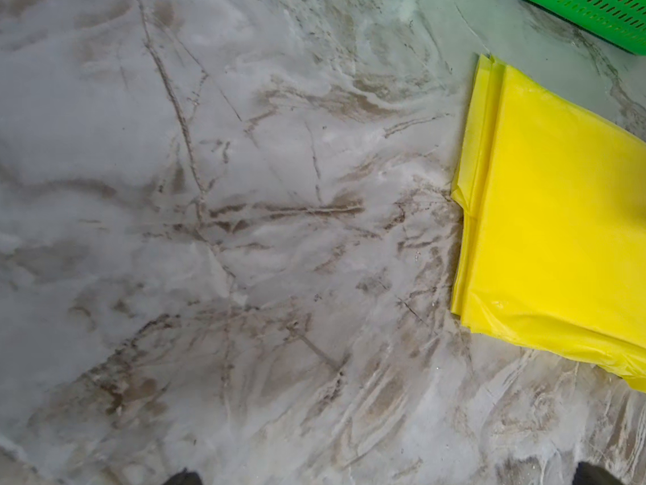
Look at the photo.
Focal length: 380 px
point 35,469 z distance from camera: 15 centimetres.
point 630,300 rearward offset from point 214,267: 5 centimetres.
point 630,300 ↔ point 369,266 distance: 19 centimetres.
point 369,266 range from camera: 21 centimetres.
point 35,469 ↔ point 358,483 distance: 13 centimetres.
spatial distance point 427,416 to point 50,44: 24 centimetres.
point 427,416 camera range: 19 centimetres.
